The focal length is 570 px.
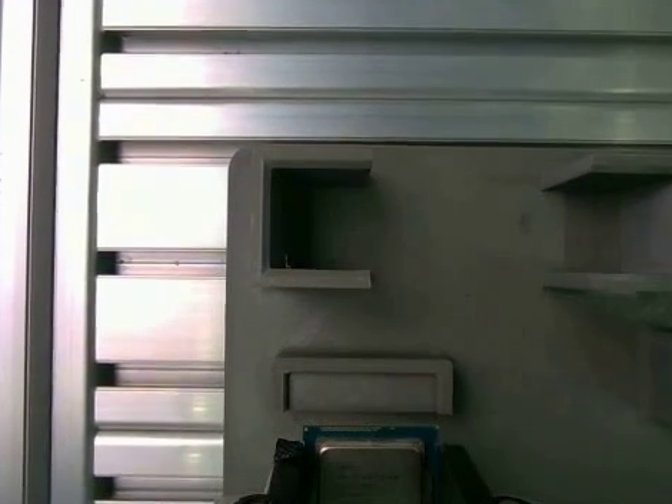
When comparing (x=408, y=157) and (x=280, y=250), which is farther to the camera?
(x=408, y=157)

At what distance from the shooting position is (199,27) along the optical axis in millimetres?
203

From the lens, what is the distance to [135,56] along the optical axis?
20.4 cm

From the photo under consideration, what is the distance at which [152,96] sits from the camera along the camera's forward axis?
0.205 metres

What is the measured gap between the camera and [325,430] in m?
0.156

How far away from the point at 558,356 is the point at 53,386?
6.98 inches

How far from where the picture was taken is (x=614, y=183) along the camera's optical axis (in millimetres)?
175

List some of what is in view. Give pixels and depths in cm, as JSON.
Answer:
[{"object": "cpu", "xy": [368, 500], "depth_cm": 15.0}]

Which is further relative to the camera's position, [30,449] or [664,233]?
[30,449]

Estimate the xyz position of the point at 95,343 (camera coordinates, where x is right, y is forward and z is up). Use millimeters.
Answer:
(-86, 203, -33)

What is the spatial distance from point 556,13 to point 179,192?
150mm

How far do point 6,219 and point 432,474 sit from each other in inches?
6.61

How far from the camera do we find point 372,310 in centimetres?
19.4

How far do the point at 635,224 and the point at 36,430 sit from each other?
0.218 m

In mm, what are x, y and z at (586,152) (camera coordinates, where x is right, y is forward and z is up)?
(88, 196, 35)

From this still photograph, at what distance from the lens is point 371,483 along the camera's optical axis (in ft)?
0.491

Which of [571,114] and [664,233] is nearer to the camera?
[664,233]

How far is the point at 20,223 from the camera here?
20.1 cm
